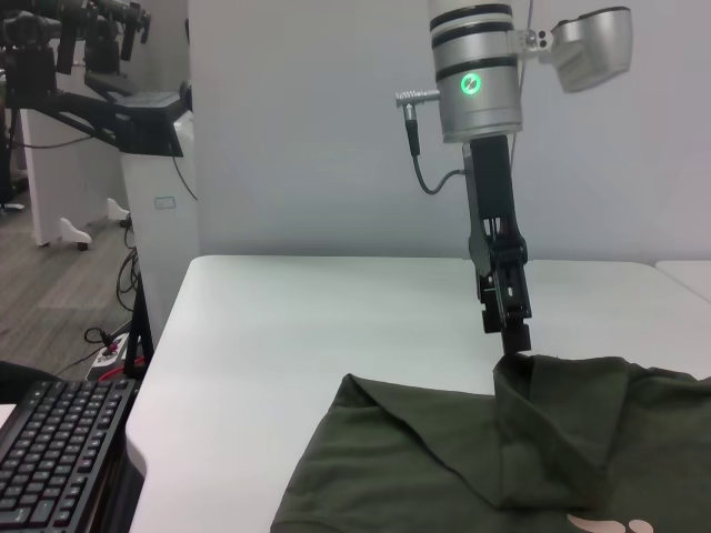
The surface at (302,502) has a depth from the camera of 39.1 cm.
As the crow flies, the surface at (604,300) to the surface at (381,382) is 33.1 cm.
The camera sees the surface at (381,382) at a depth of 51.6 cm.
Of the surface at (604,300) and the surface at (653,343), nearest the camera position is the surface at (653,343).
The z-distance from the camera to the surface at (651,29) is 78.4 cm.
